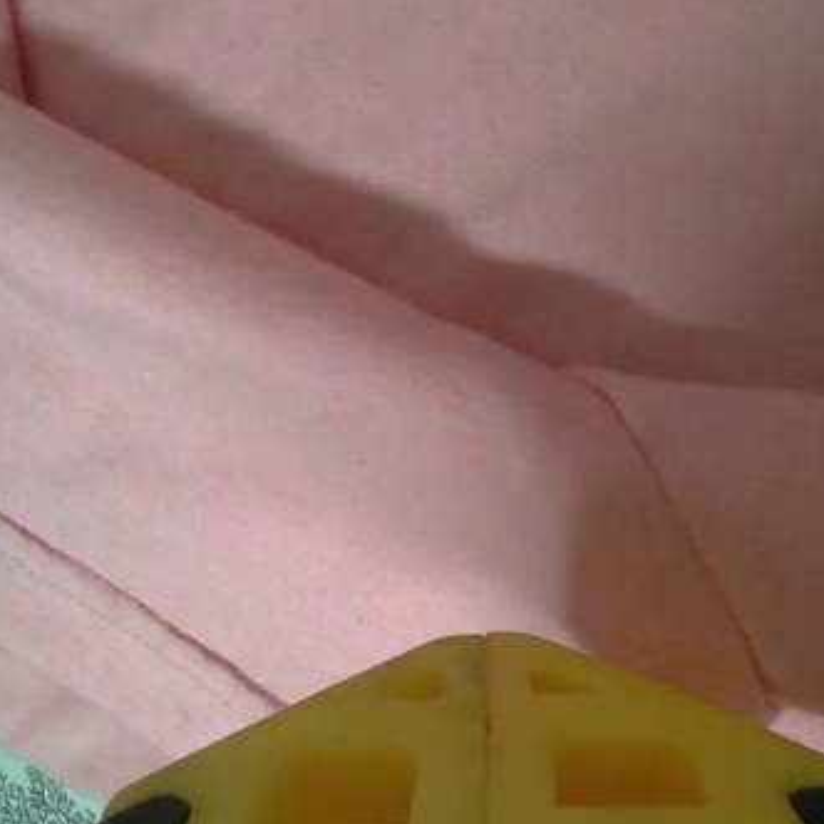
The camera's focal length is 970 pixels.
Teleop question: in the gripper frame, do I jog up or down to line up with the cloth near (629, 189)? Shift up.
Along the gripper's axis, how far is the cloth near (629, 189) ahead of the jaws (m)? Close to 0.031 m.
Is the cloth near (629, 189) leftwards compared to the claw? no
